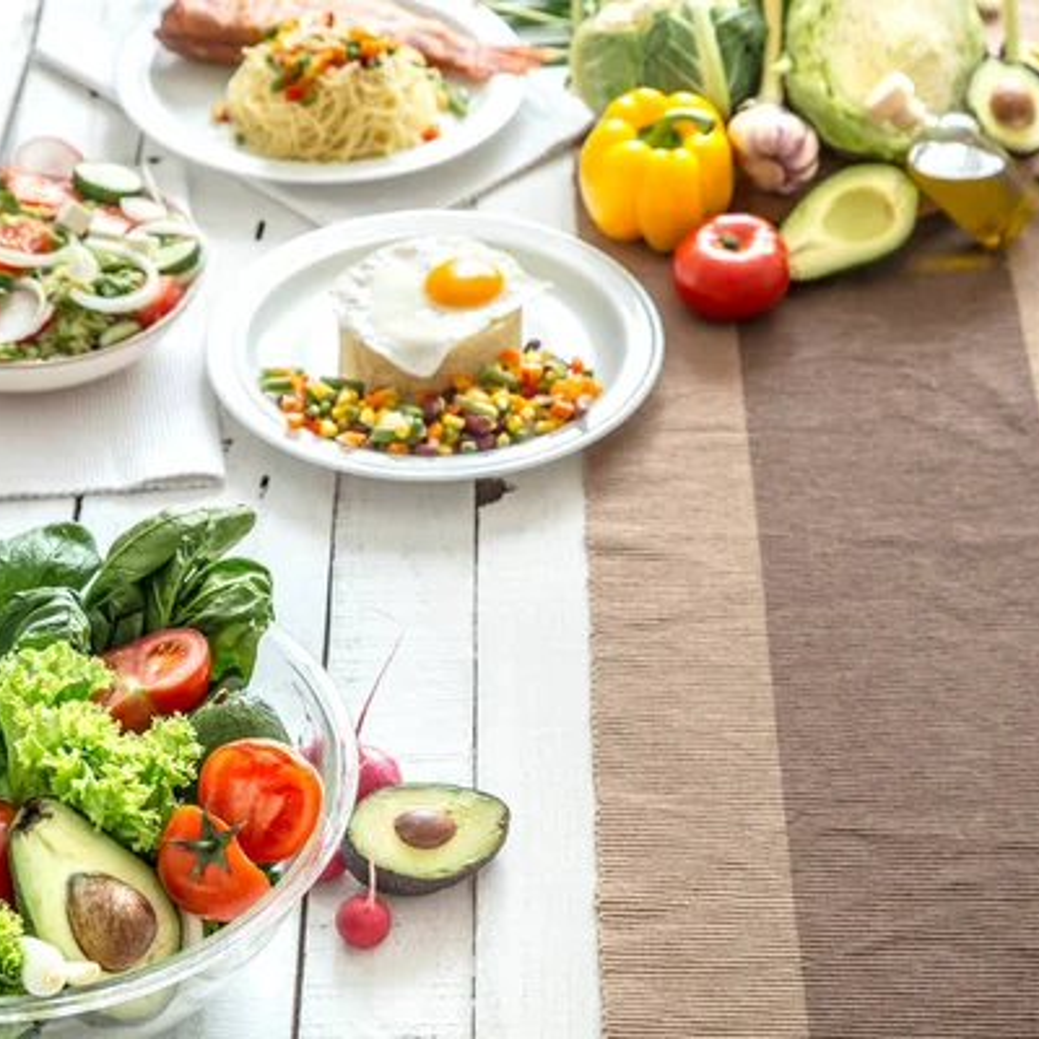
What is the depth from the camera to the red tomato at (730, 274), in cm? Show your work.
Opposite edges: (670, 267), (790, 267)
Actual size across the view ≈ 17.6 cm
Size in pixels = 790 - 670 = 120 px
Focal length ≈ 1860 px
Depth = focal length × actual size / size in pixels = 1860 × 17.6 / 120 = 272.8 cm
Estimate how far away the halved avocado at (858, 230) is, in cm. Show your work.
Opposite edges: (782, 240), (919, 195)
Actual size across the view ≈ 22.5 cm
Size in pixels = √((919 - 782)² + (240 - 195)²) = 144 px
Depth = focal length × actual size / size in pixels = 1860 × 22.5 / 144 = 290.6 cm
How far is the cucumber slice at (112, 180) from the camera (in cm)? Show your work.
Opposite edges: (72, 176), (144, 187)
Actual size across the view ≈ 10.5 cm
Size in pixels = √((144 - 72)² + (187 - 176)²) = 73 px
Depth = focal length × actual size / size in pixels = 1860 × 10.5 / 73 = 267.5 cm
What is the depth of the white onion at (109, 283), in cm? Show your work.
Opposite edges: (70, 288), (162, 288)
Actual size across the view ≈ 12.5 cm
Size in pixels = 162 - 70 = 92 px
Depth = focal length × actual size / size in pixels = 1860 × 12.5 / 92 = 252.7 cm
